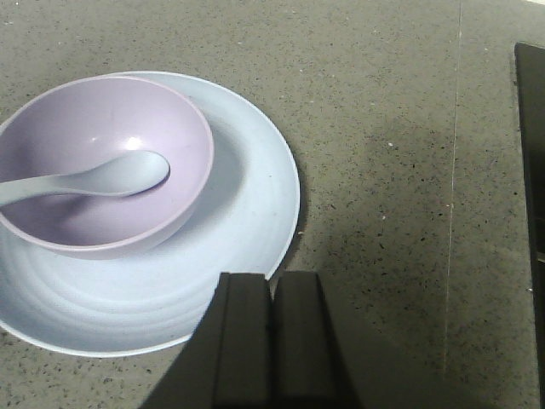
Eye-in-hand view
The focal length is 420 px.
[request] The surface at (25, 264) or the surface at (184, 62): which one is nearer the camera?
[reply] the surface at (25, 264)
[request] The surface at (122, 278) or the surface at (232, 186): which one is nearer the camera?
[reply] the surface at (122, 278)
[request] The surface at (118, 336) or the surface at (140, 155): which one is nearer the camera?
[reply] the surface at (118, 336)
[request] Could you work out the distance between the surface at (184, 62) and the surface at (25, 264)?
[reply] 22.4 centimetres
[request] If you measured straight from the surface at (207, 66) to the surface at (118, 336) with a ruler, what would you get?
[reply] 25.7 centimetres
